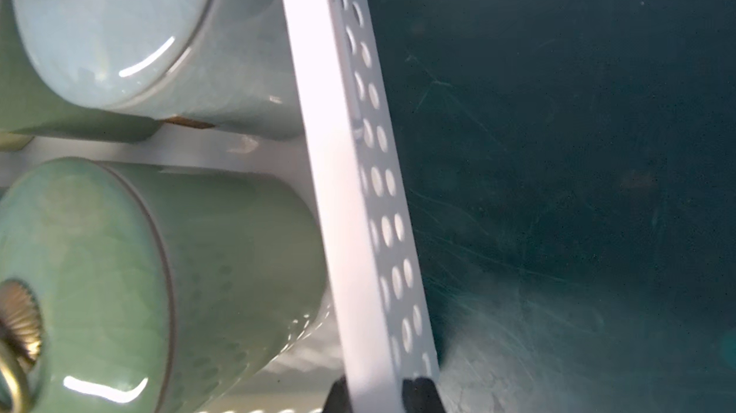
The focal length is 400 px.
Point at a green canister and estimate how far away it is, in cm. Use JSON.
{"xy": [149, 279], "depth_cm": 10.3}
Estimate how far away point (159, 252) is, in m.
0.105
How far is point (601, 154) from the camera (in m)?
0.137
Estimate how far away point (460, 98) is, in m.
0.154
